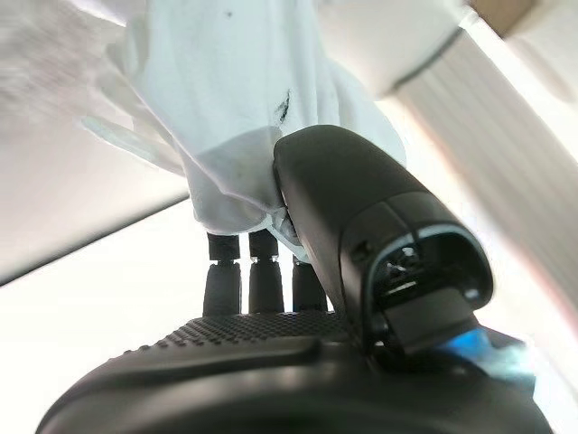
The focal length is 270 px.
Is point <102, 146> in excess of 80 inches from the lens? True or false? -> false
